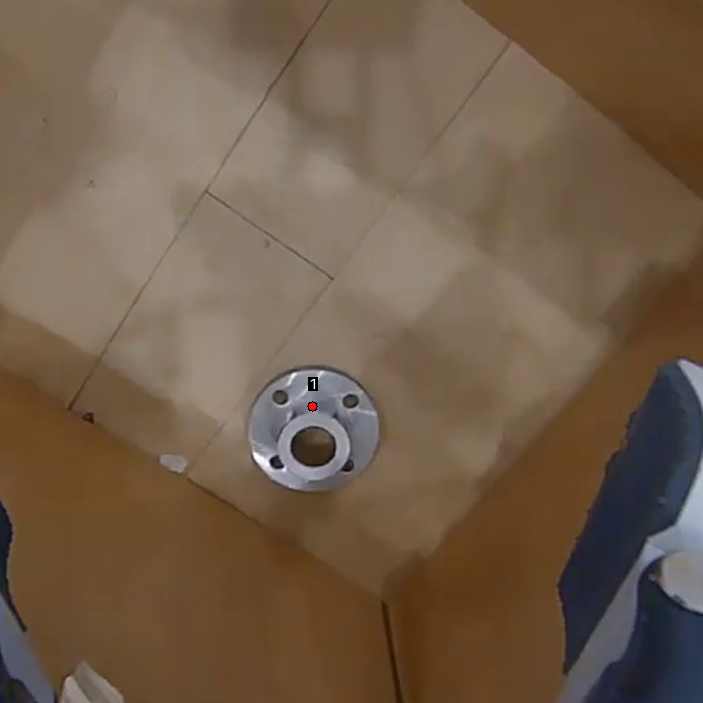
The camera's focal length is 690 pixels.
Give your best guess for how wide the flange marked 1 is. Around 57 mm.
